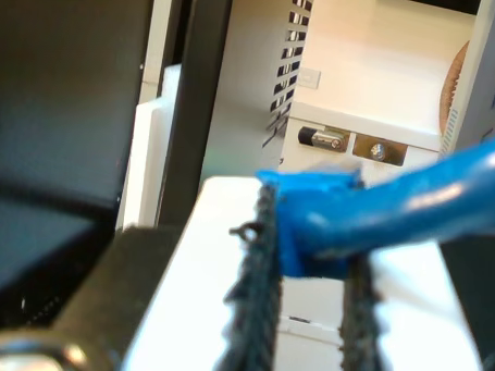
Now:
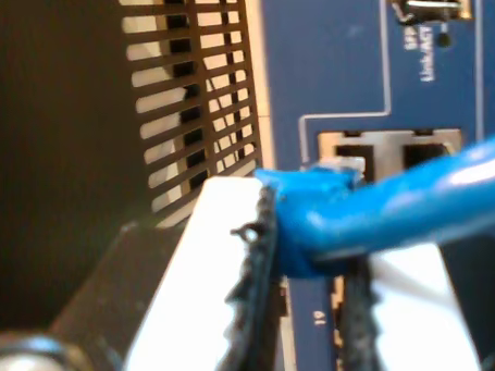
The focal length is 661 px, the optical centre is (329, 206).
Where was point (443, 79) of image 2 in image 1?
out of view
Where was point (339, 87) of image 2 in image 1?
out of view
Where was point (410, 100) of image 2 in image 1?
out of view
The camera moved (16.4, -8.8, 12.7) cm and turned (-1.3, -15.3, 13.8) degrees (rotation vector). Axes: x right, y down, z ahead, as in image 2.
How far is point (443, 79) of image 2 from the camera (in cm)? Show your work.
Same point in image 1: out of view, so can't triangulate
Depth by eye ≈ 10.8 cm
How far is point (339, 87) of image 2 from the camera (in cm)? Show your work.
Same point in image 1: out of view, so can't triangulate
Depth by eye ≈ 11.3 cm
